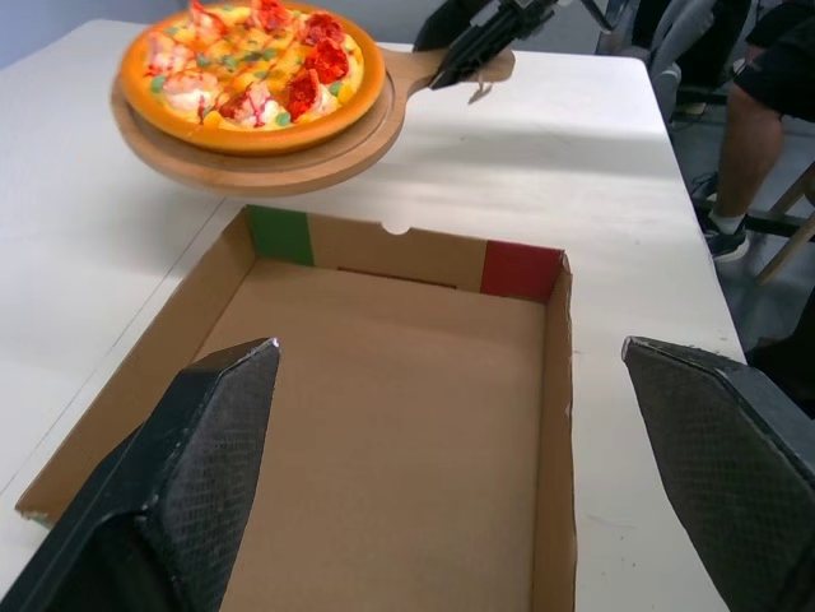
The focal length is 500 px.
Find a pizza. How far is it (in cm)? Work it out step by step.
Position in the image: (261, 66)
Edge pixels: (122, 68), (377, 64)
Size in pixels = √((377 - 122)² + (68 - 64)²) = 255 px
Physical size ≈ 15.3 cm
Distance = focal length · physical size / size in pixels = 500 · 15.3 / 255 = 30.0 cm
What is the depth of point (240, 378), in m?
0.079
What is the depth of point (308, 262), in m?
0.356
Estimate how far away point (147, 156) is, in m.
0.283
